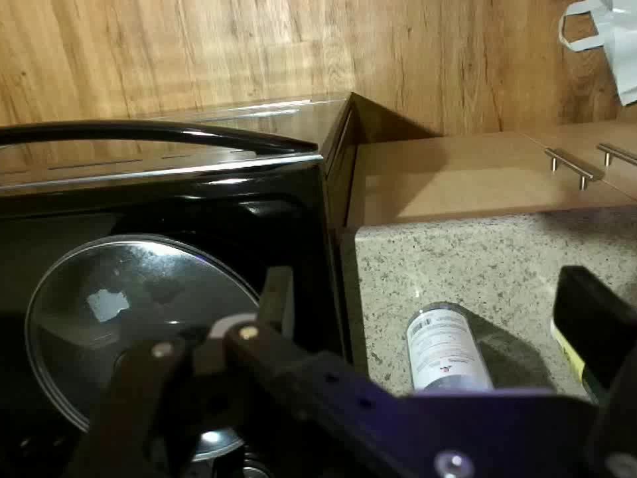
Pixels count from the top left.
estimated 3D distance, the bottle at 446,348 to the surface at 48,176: 489 millimeters
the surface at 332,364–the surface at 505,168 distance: 794 millimeters
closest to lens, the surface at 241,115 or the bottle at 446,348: the bottle at 446,348
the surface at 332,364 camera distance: 96 millimeters
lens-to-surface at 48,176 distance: 581 millimeters
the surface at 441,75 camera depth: 1277 millimeters
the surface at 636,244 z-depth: 537 millimeters
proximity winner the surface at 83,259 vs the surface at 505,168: the surface at 83,259
